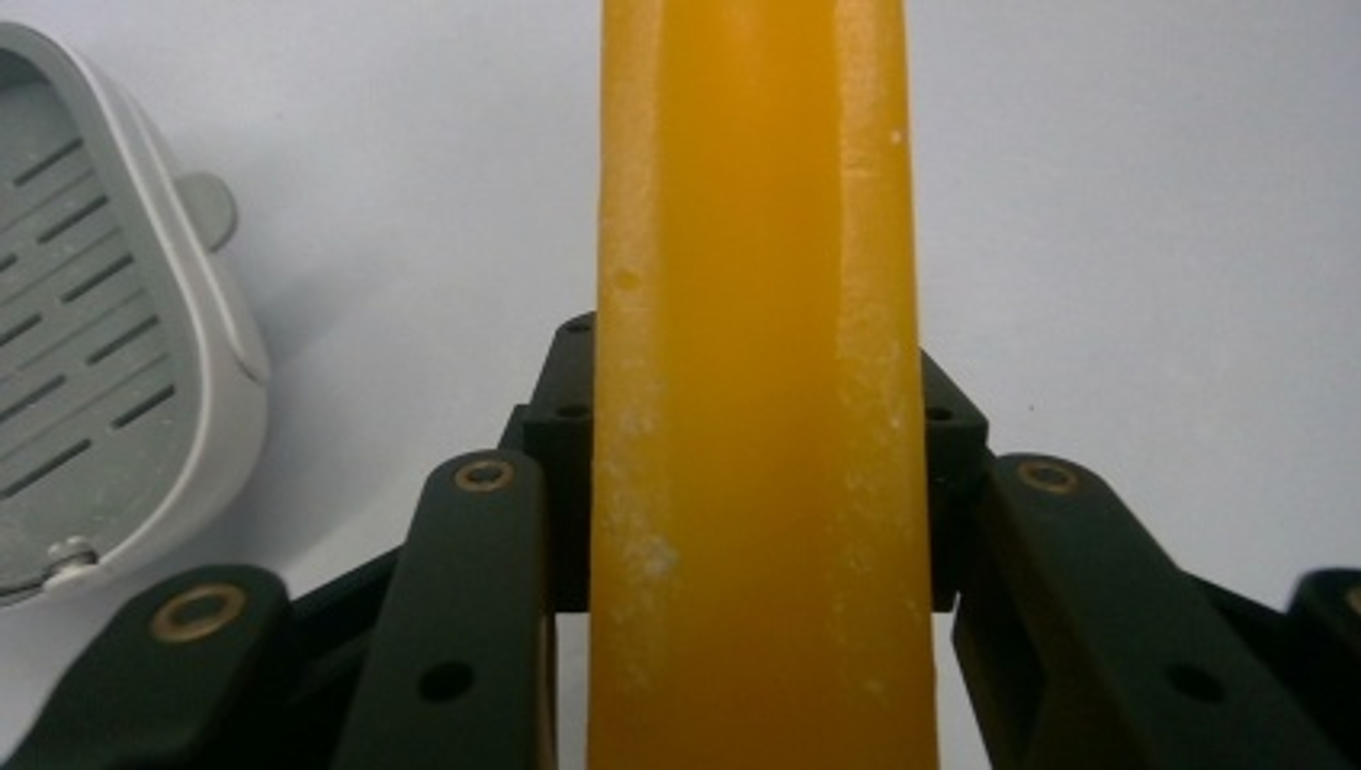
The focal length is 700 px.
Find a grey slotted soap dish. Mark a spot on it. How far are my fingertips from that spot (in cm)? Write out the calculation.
Where the fingertips would meet: at (711, 355), depth ≈ 10.8 cm
Grey slotted soap dish: at (133, 370), depth ≈ 15.4 cm
Ahead = object depth − fingertip depth = 15.4 − 10.8 = 4.6 cm
Right of the fingertips ≈ -12.7 cm
Down from the fingertips ≈ 0.1 cm
Total distance = √(ahead² + right² + down²) = √(4.6² + (-12.7)² + 0.1²) = 13.5 cm
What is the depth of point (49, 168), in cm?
16.2
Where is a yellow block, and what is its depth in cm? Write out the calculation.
Pixel: (762, 668)
Edge pixels: (598, 384), (919, 384)
Span in pixels = 919 − 598 = 321 px
Physical span ≈ 3.4 cm
Depth = focal length × physical span / span in pixels = 700 × 3.4 / 321 = 7.4 cm
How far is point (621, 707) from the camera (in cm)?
6.9
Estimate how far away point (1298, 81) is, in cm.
24.9
